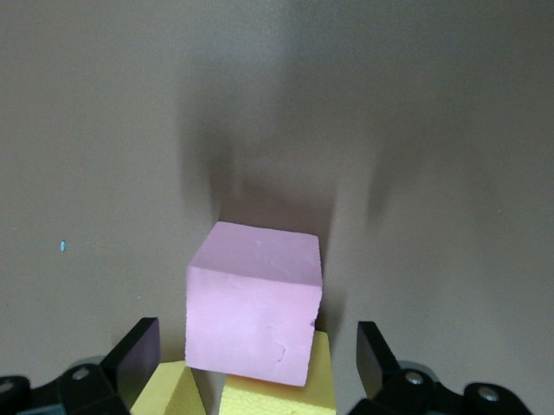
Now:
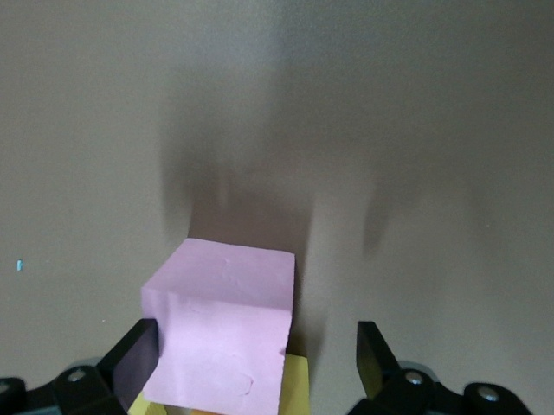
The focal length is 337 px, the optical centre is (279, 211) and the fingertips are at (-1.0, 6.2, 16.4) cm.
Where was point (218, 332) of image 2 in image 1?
[255, 306]
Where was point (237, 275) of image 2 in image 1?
[269, 255]
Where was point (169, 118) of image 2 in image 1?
[187, 106]
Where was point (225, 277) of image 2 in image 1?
[258, 257]
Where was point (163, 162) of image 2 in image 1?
[186, 150]
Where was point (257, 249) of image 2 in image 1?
[283, 232]
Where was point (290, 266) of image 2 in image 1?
[315, 247]
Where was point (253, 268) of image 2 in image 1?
[282, 249]
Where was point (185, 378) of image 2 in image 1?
[224, 346]
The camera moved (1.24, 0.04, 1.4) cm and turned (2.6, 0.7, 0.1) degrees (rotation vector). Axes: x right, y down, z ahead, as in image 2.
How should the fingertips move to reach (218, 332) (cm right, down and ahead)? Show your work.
Same point in image 1: (255, 306)
Lens distortion: small
Corrected for the turn = (255, 306) rotated by (-2.6, -0.7, -0.1) degrees = (251, 323)
Disparity in x = 251 − 218 = 33 px
Pixels from centre = 251 − 279 = -28 px
Depth = (focal length × move right − pixels from centre × move ahead) ÷ disparity = (337 × 1.24 − (-28) × 1.4) ÷ 33 = (417.88 − (-39.2)) ÷ 33 = 457.08 ÷ 33 = 13.9 cm
Right of the camera = (x − centre x) × depth ÷ focal length = (218 − 279) × 13.9 ÷ 337 = -2.5 cm
Down from the camera = (y − centre y) × depth ÷ focal length = (332 − 211) × 13.9 ÷ 337 = 5.0 cm
From the fingertips = (right, down, depth) − fingertips = (-2.5, 5.0, 13.9) − (-1.0, 6.2, 16.4) = (-1.5, -1.2, -2.5) cm
Between the fingers? maybe
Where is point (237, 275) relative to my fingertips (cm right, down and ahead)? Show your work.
Same point in image 1: (269, 255)
Lens distortion: small
Corrected for the turn = (269, 255) rotated by (-2.6, -0.7, -0.1) degrees = (265, 271)
Disparity in x = 265 − 237 = 28 px
Pixels from centre = 265 − 279 = -14 px
Depth = (focal length × move right − pixels from centre × move ahead) ÷ disparity = (337 × 1.24 − (-14) × 1.4) ÷ 28 = (417.88 − (-19.6)) ÷ 28 = 437.48 ÷ 28 = 15.6 cm
Right of the camera = (x − centre x) × depth ÷ focal length = (237 − 279) × 15.6 ÷ 337 = -1.9 cm
Down from the camera = (y − centre y) × depth ÷ focal length = (275 − 211) × 15.6 ÷ 337 = 3.0 cm
From the fingertips = (right, down, depth) − fingertips = (-1.9, 3.0, 15.6) − (-1.0, 6.2, 16.4) = (-0.9, -3.2, -0.8) cm
Between the fingers? no
